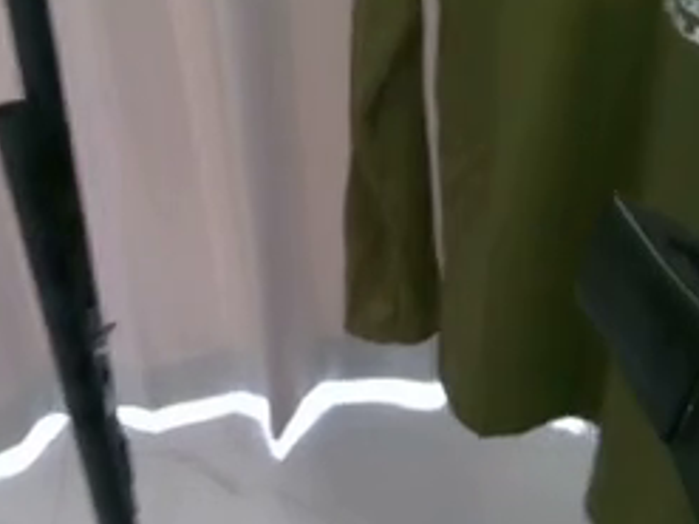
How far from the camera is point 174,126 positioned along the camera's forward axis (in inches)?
45.02

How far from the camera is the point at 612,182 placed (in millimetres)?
531

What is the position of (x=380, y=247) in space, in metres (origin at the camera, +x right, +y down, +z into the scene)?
(0.016, -0.009, 0.683)

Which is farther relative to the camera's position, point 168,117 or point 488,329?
point 168,117

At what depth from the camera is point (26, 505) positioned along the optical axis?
117.9cm

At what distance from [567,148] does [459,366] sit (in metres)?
0.181

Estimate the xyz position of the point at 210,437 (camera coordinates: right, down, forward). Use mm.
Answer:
(-201, 248, 1290)

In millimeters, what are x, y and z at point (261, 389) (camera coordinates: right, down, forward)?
(-132, 182, 1314)

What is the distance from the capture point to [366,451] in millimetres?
1278

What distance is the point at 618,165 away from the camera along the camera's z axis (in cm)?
52.5

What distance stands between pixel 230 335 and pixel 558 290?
0.797 m

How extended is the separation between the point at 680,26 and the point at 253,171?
2.463ft

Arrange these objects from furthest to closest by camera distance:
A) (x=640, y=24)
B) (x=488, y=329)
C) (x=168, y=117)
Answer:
(x=168, y=117) → (x=488, y=329) → (x=640, y=24)

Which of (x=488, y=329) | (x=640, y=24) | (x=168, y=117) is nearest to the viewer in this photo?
(x=640, y=24)

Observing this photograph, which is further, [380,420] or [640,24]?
[380,420]

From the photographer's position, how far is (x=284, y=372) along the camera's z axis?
131.2cm

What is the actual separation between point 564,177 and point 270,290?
763 mm

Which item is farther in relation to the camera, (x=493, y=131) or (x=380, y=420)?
(x=380, y=420)

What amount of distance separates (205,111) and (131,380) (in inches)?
16.60

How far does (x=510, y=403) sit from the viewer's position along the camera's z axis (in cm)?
62.0

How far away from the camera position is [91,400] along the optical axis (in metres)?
0.445

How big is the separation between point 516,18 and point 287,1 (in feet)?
2.094

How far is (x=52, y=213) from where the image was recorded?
395 mm
